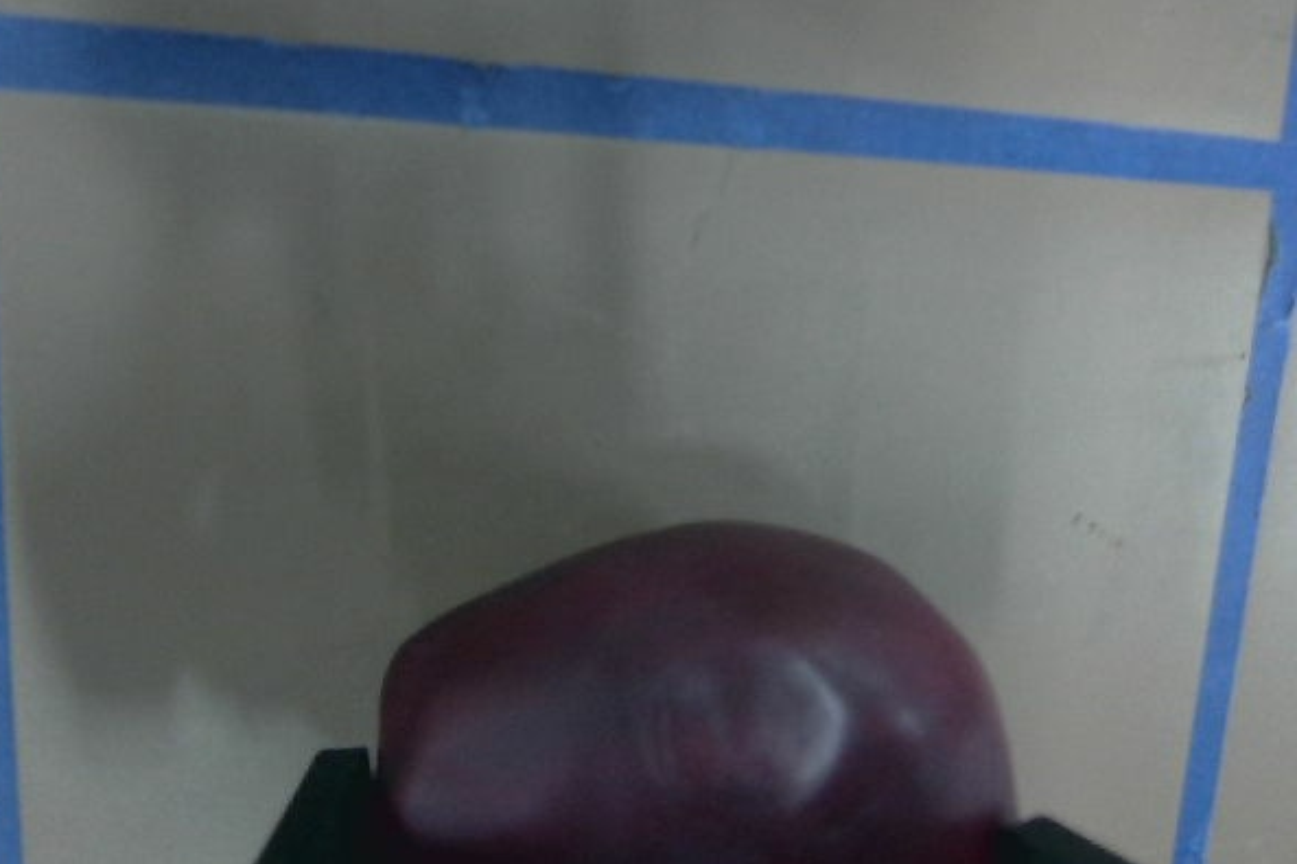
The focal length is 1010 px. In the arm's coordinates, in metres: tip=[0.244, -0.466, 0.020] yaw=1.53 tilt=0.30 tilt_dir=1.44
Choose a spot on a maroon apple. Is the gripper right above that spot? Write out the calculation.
Maroon apple: at (711, 720)
Where the gripper would land: (681, 765)
Offset right in the image: about -0.003 m
Offset up in the image: about 0.016 m
Image right, in the arm's axes = (cos(yaw), sin(yaw)) = (cos(1.53), sin(1.53)) = (0.041, 0.999)
Image up, in the arm's axes = (-sin(yaw), cos(yaw)) = (-0.999, 0.041)
Move = offset right * image right + offset up * image up = -0.003 * (0.041, 0.999) + 0.016 * (-0.999, 0.041) = (-0.016, -0.002) m
Target = tip + move = (0.244, -0.466) + (-0.016, -0.002) = (0.228, -0.468) m
Distance to move = sqrt((-0.016)^2 + (-0.002)^2) = 0.016 m
Lined up (within 0.02 m)? 0.016 < 0.02, so yes
